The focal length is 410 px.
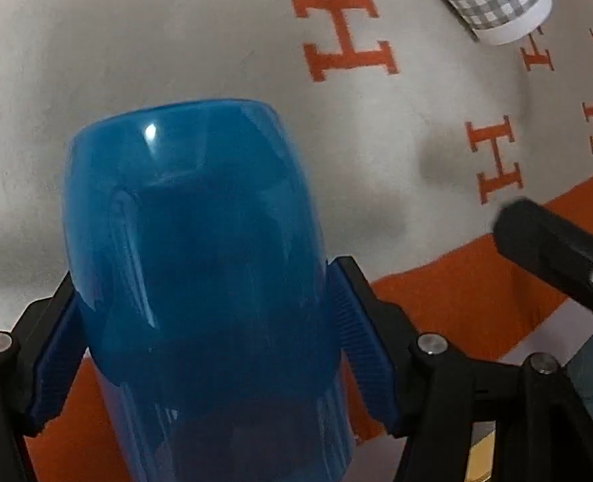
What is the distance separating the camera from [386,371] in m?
0.082

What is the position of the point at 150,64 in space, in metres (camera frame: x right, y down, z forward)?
(-0.052, -0.063, 0.133)

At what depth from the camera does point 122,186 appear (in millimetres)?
83

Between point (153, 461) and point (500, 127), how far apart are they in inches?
9.24

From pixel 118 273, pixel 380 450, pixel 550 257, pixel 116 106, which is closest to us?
pixel 118 273

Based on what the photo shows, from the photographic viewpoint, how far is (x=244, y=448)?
95 millimetres

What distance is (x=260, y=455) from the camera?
0.096 m

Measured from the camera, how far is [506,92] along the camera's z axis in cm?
22.3

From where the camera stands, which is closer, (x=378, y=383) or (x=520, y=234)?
(x=378, y=383)

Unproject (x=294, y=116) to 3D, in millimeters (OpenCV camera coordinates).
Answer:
(0, -49, 159)

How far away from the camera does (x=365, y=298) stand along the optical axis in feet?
0.337

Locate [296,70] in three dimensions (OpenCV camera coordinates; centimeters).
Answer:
(0.1, -6.9, 15.8)

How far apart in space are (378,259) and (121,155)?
0.126 meters

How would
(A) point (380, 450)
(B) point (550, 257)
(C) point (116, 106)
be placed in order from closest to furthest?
(B) point (550, 257) < (C) point (116, 106) < (A) point (380, 450)

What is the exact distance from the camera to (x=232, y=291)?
9.1 cm

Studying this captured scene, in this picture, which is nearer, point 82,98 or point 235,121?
point 235,121

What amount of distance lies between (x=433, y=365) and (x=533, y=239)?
5.9cm

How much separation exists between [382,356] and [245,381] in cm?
3.2

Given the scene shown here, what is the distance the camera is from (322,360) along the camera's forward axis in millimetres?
106

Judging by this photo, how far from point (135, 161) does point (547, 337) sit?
0.965 feet

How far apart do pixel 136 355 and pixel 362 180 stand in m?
0.120

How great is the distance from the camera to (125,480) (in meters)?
0.138

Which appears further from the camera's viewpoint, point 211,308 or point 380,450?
point 380,450
